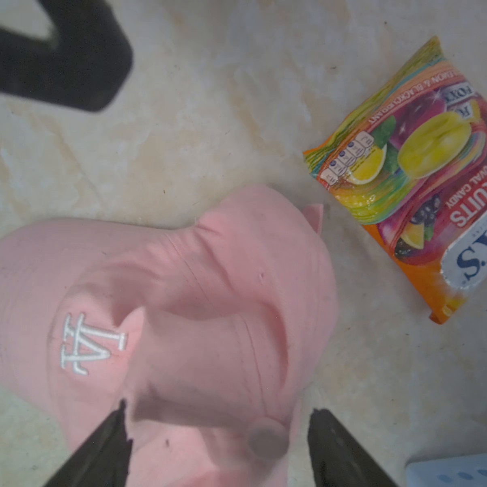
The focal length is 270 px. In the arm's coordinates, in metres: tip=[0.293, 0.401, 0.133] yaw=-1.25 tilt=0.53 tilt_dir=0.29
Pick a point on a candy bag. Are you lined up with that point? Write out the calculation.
Candy bag: at (434, 171)
Where the gripper would land: (220, 340)
Gap right in the image ≈ 0.143 m
Gap up in the image ≈ 0.114 m
Image right, in the arm's axes = (cos(yaw), sin(yaw)) = (cos(-1.25), sin(-1.25)) = (0.315, -0.949)
Image up, in the arm's axes = (-sin(yaw), cos(yaw)) = (0.949, 0.315)
Move = gap right × image right + gap up × image up = 0.143 × (0.315, -0.949) + 0.114 × (0.949, 0.315) = (0.153, -0.100) m
Goal = tip + move = (0.293, 0.401) + (0.153, -0.100) = (0.446, 0.301) m
Distance to move = √(0.153² + (-0.100)²) = 0.183 m
Lined up (within 0.02 m)? 0.183 ≥ 0.02, so no
